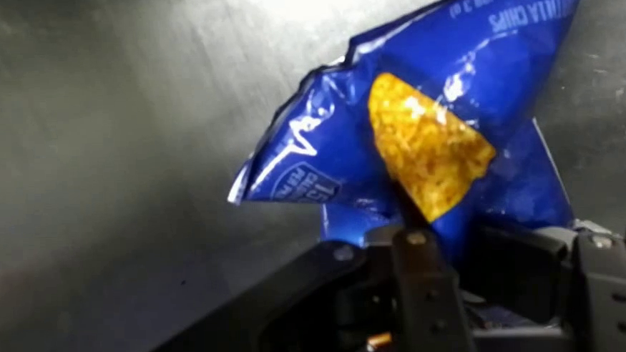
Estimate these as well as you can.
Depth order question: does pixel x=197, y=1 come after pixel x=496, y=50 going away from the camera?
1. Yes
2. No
1. Yes
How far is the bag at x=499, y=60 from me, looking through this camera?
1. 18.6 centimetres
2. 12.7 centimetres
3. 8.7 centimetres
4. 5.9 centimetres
2. 12.7 centimetres
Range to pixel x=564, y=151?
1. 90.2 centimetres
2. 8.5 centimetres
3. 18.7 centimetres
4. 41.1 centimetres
3. 18.7 centimetres
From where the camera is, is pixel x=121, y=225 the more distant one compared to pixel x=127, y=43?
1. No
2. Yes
1. No
